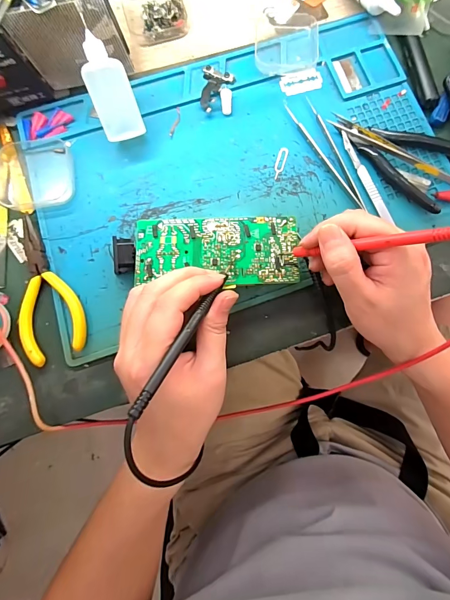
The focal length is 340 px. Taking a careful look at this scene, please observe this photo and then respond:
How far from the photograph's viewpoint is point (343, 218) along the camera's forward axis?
0.221m

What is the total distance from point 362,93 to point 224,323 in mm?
263

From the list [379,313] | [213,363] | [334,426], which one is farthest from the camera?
[334,426]

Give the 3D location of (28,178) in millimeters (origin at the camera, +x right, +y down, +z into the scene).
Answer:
(-181, -118, 322)

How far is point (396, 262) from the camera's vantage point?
20.9 cm

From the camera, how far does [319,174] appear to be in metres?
0.295

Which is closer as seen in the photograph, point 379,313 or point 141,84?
point 379,313

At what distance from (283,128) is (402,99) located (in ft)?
0.406

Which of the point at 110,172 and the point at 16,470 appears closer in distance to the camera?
the point at 110,172

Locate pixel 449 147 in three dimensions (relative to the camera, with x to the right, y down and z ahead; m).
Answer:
(0.210, -0.143, 0.273)

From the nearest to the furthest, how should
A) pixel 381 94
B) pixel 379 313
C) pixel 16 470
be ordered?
1. pixel 379 313
2. pixel 381 94
3. pixel 16 470

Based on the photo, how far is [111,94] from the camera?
0.275m

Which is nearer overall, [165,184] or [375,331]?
[375,331]

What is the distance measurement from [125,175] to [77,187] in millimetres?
44

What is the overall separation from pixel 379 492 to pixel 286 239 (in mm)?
294

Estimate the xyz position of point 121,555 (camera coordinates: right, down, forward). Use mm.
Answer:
(-76, 191, 311)

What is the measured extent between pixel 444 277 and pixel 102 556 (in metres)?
0.357

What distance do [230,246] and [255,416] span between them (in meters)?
0.289

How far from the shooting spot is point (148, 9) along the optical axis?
0.998 feet

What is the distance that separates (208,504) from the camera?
459 mm

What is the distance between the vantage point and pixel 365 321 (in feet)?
0.753

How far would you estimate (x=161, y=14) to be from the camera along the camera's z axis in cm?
30.4

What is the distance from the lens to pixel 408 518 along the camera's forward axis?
0.358 metres
